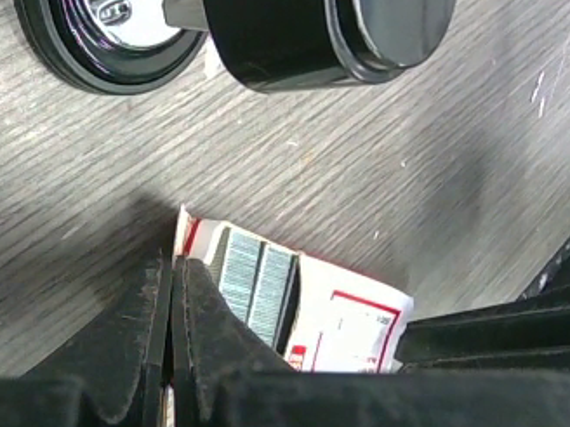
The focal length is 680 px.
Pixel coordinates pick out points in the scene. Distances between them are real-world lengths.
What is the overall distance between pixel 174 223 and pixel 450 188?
0.424ft

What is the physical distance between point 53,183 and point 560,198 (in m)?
0.275

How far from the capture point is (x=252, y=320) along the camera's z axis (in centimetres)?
17.2

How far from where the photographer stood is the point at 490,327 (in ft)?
0.746

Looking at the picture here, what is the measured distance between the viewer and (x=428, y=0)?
0.087 m

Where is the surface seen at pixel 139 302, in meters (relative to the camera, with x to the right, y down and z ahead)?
(-0.023, 0.014, 0.108)

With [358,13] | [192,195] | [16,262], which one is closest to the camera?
[358,13]

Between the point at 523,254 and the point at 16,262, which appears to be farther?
the point at 523,254

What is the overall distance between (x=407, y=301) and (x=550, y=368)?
0.043 m

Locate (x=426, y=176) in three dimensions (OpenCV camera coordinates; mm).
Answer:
(46, -13, 236)

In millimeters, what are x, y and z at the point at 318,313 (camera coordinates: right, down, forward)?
(9, 27, 190)

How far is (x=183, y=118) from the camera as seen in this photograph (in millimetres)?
145

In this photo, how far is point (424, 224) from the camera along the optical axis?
246 millimetres

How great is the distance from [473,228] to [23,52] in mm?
205

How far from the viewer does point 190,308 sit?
4.19 inches

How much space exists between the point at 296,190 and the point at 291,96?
0.026 m

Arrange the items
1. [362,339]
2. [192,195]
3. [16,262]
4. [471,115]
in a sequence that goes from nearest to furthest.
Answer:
[16,262] → [192,195] → [362,339] → [471,115]

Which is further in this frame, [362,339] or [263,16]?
[362,339]

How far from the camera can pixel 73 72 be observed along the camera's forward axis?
0.374 feet

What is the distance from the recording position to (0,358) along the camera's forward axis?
0.129m

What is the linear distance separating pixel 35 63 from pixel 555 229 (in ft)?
0.963

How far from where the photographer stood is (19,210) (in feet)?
0.399

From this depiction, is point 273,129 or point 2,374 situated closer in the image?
point 2,374
